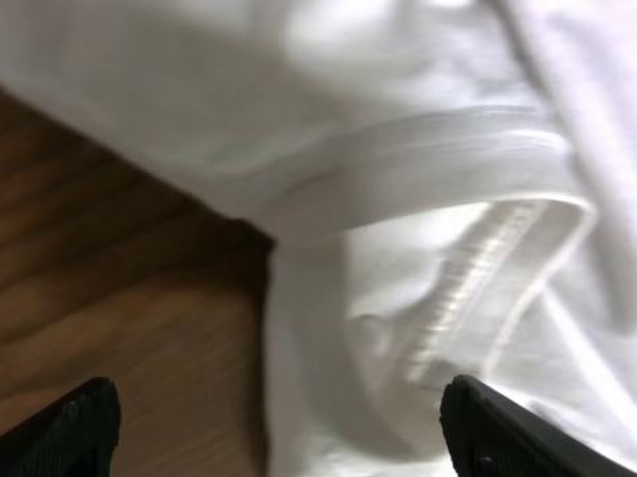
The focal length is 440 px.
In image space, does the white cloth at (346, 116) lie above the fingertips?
Yes.
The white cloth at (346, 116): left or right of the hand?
Right.
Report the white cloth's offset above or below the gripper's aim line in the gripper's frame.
5.4 centimetres up.
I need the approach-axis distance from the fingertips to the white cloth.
3.5 centimetres.
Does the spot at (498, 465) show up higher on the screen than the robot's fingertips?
No.
